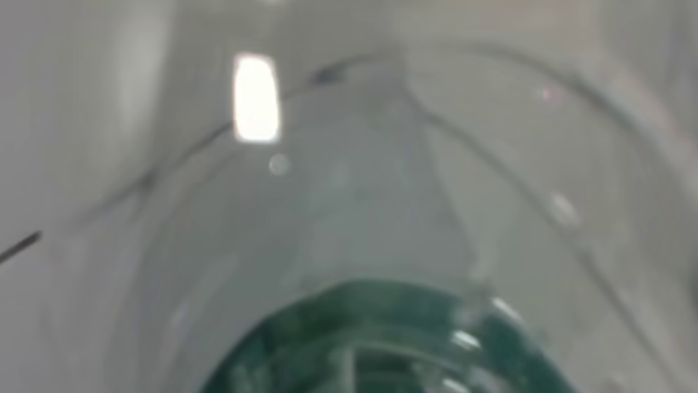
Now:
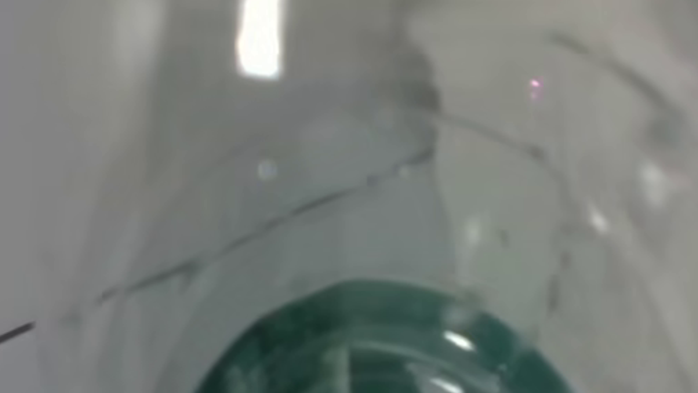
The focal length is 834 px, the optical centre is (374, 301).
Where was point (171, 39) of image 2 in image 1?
out of view
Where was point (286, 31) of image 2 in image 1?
out of view
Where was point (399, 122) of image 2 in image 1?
out of view
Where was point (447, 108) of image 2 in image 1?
out of view
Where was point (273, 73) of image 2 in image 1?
out of view
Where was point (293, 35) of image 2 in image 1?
out of view
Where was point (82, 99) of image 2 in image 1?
out of view
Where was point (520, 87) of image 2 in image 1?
out of view
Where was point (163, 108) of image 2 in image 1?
out of view
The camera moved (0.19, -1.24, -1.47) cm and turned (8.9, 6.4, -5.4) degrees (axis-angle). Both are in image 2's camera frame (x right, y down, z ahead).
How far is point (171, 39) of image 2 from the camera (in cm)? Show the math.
Same point in image 1: out of view, so can't triangulate
Depth by eye: about 29.6 cm
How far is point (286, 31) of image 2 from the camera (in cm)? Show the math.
Same point in image 1: out of view, so can't triangulate
Depth by eye: about 29.2 cm
